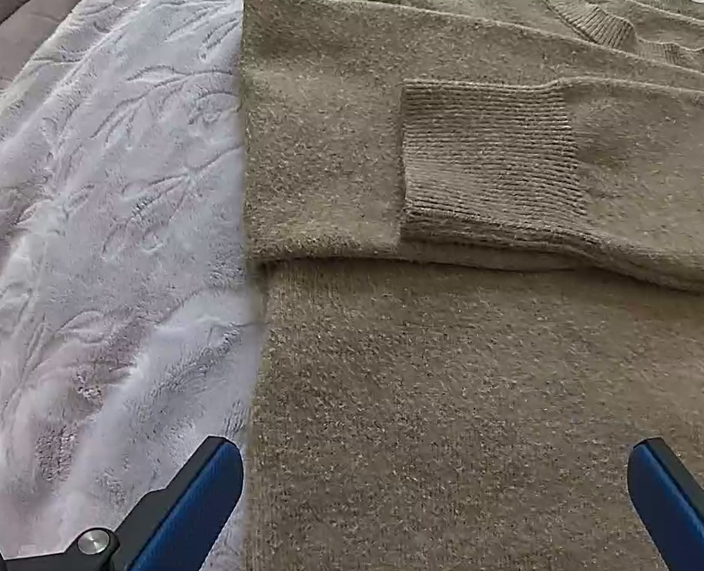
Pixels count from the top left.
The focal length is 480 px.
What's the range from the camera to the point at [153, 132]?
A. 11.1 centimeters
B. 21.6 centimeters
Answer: B
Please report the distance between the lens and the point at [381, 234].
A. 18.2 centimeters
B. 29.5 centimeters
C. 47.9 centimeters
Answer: A
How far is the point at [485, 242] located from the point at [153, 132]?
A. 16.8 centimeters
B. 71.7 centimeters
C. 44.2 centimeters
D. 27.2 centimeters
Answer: A
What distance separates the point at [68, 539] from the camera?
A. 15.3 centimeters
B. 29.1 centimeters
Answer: A
